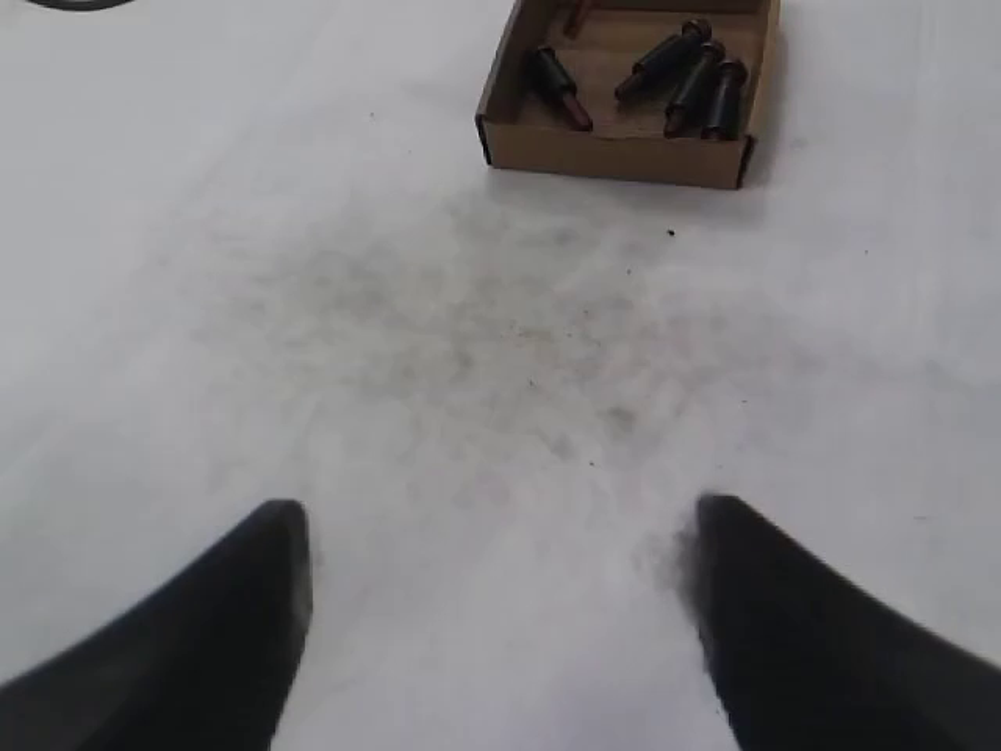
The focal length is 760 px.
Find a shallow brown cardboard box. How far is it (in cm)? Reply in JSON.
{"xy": [618, 157], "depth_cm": 43.3}
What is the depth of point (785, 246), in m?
0.410
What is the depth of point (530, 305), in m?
0.413
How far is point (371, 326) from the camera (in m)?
0.421
